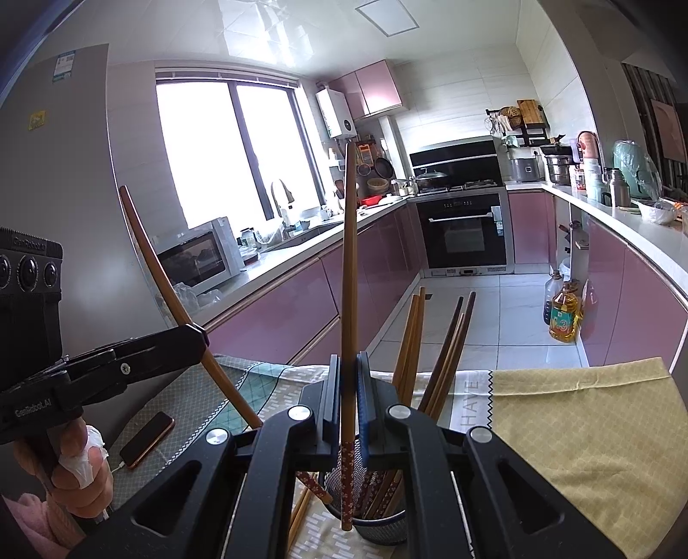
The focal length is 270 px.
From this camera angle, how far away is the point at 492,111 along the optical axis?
5.817ft

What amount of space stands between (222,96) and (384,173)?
1814 millimetres

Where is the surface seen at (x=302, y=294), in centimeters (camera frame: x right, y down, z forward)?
(-18.3, -1.2, 110.2)

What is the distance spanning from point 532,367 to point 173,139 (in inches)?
93.23

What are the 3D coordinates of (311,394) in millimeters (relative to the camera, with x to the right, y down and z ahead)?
(-13, 35, 92)

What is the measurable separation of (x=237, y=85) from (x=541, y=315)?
278.1cm

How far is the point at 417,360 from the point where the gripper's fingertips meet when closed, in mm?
77

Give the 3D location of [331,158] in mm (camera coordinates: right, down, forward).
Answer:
(-127, -1263, 2169)

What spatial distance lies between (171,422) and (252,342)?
1.630ft

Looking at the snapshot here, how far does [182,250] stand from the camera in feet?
2.67

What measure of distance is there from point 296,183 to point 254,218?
2.030ft

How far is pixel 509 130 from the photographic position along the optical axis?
1767mm

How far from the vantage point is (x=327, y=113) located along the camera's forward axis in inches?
81.10

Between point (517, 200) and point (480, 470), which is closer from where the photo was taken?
point (480, 470)

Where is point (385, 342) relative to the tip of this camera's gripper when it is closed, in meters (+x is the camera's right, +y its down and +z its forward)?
(0.267, 0.269, 1.625)

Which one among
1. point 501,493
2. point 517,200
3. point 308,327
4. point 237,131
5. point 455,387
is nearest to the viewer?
point 501,493

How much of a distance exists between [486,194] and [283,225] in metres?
1.61

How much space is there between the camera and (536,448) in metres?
0.20

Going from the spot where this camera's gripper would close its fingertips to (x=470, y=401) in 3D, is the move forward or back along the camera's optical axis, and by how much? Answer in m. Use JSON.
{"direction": "forward", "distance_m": 0.160}

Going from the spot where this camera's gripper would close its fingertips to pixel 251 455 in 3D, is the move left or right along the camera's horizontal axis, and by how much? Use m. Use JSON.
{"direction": "left", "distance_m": 0.030}

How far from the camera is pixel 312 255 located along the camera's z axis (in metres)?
1.17

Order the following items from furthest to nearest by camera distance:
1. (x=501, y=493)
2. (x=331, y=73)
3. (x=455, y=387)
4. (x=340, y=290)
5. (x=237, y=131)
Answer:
(x=331, y=73)
(x=237, y=131)
(x=340, y=290)
(x=455, y=387)
(x=501, y=493)

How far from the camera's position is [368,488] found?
189 mm

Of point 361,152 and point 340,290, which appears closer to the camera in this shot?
point 340,290

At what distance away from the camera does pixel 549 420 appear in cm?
21.6

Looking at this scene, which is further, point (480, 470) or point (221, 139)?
point (221, 139)

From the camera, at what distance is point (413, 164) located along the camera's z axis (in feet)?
7.83
